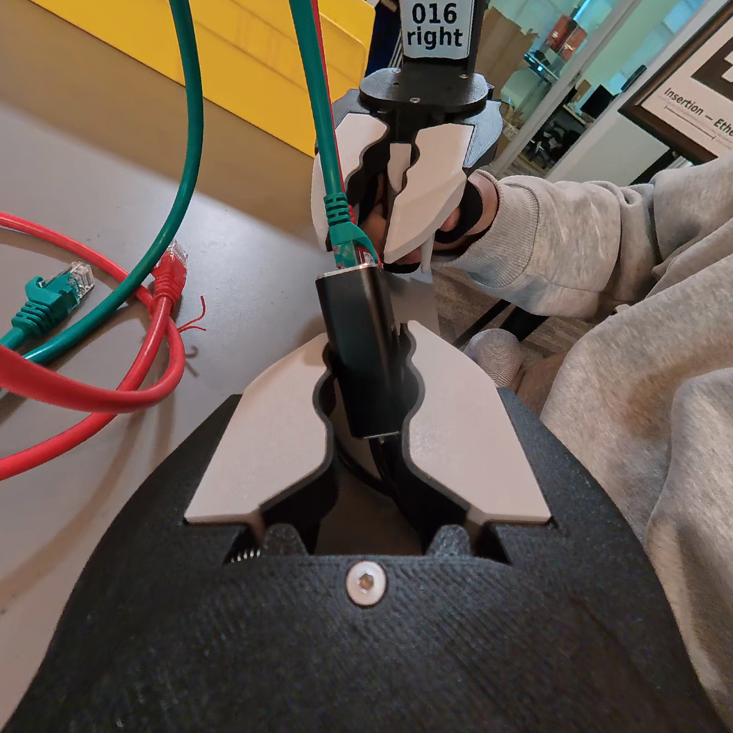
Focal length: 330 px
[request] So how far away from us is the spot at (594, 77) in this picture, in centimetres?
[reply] Close to 332.1 cm.
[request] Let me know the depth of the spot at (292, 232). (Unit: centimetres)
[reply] About 25.4 cm.
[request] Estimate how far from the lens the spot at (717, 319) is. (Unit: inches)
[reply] Roughly 9.0 in.
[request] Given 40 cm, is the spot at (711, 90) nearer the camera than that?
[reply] nope
